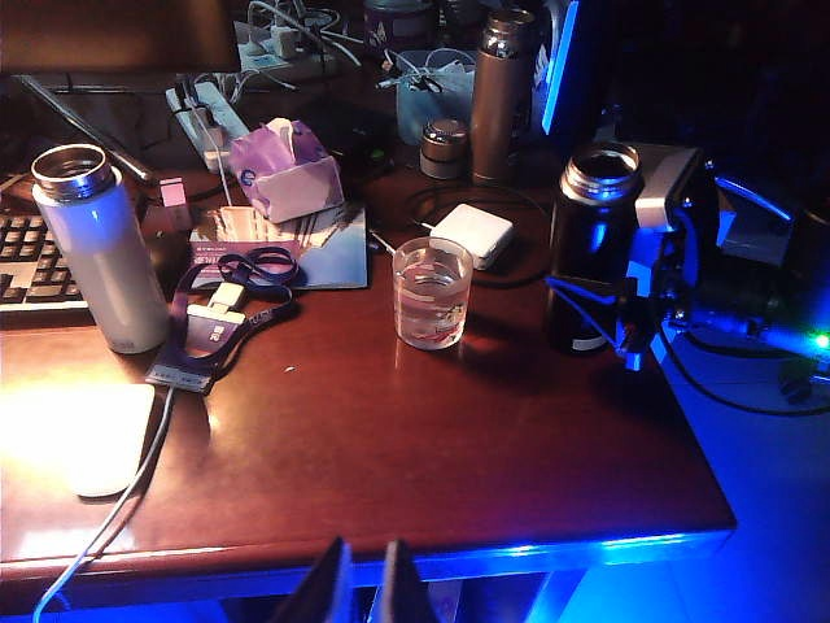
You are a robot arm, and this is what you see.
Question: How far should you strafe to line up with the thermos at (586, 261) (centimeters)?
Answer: Right 13.3 cm

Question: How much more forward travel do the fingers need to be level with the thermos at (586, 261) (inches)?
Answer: 14.3 in

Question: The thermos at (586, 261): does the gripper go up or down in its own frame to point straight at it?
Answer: Down

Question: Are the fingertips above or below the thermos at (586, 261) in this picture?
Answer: Below

